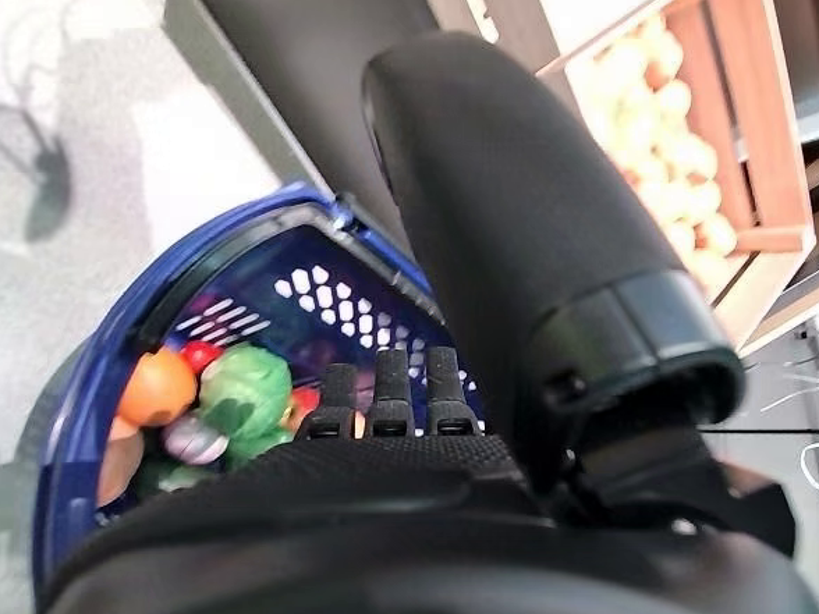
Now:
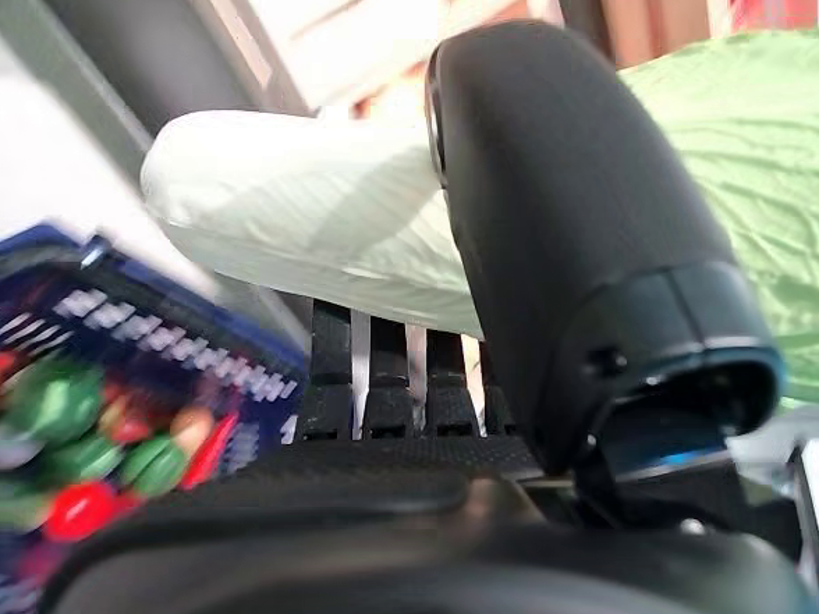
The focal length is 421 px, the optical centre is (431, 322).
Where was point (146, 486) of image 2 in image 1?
hidden
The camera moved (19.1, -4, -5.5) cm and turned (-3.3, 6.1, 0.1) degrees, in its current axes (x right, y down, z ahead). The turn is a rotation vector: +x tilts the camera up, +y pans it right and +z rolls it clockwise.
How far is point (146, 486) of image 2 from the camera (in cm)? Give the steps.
Same point in image 1: hidden, so can't triangulate
Depth ≈ 56.3 cm
